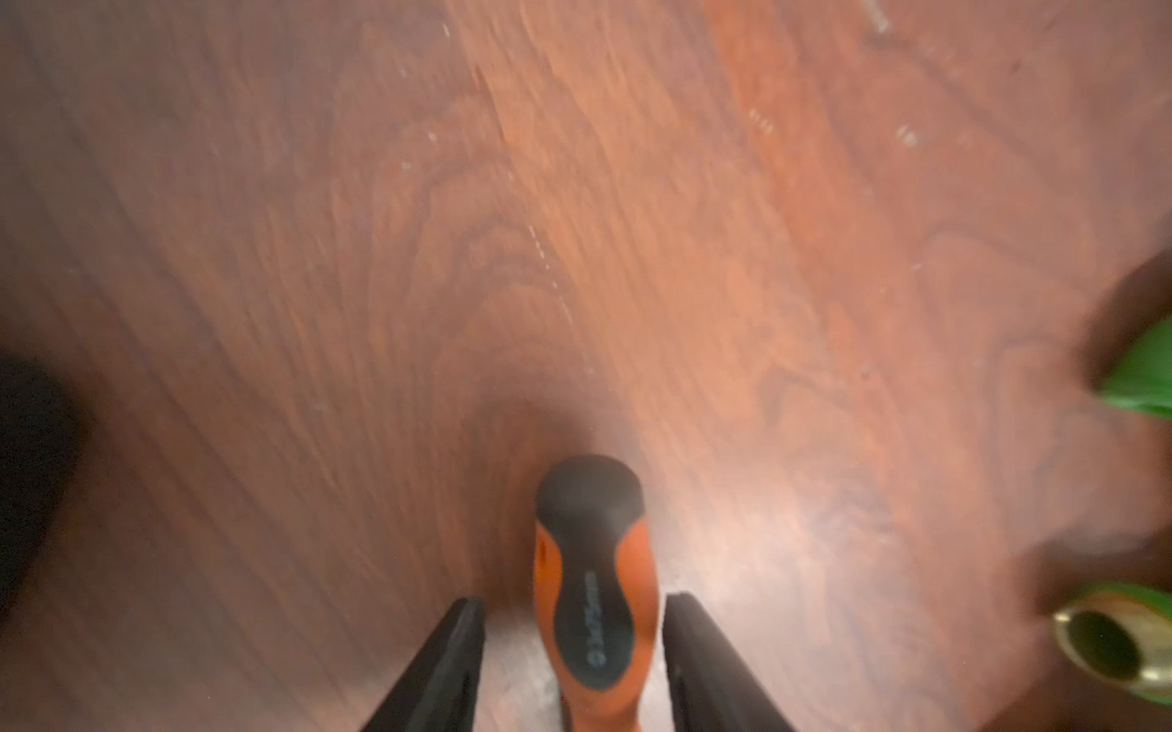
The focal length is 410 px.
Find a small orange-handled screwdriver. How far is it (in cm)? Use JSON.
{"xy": [596, 588], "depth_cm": 8.1}
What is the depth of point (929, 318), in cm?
12.3
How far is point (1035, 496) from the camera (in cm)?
13.1
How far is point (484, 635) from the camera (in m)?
0.098
